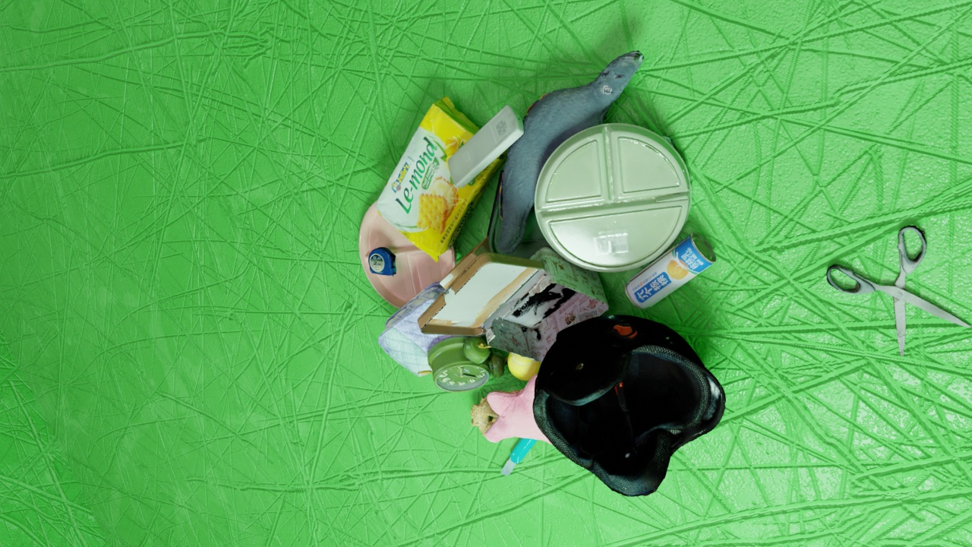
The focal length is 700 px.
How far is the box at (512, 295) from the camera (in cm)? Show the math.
Edge pixels: (448, 274), (605, 312)
Physical size across the view ≈ 24.9 cm
Apparent size = √((605 - 448)² + (312 - 274)²) = 162 px
Depth = focal length × physical size / apparent size = 700 × 24.9 / 162 = 107.6 cm
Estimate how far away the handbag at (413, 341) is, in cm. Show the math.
Edge pixels: (444, 289), (398, 363)
Physical size across the view ≈ 16.2 cm
Apparent size = √((444 - 398)² + (363 - 289)²) = 87 px
Depth = focal length × physical size / apparent size = 700 × 16.2 / 87 = 130.3 cm
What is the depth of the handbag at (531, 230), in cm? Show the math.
Edge pixels: (487, 246), (549, 246)
Physical size across the view ≈ 10.2 cm
Apparent size = 549 - 487 = 62 px
Depth = focal length × physical size / apparent size = 700 × 10.2 / 62 = 115.2 cm
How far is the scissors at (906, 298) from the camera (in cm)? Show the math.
Edge pixels: (915, 226), (966, 328)
Physical size across the view ≈ 14.7 cm
Apparent size = √((966 - 915)² + (328 - 226)²) = 114 px
Depth = focal length × physical size / apparent size = 700 × 14.7 / 114 = 90.3 cm
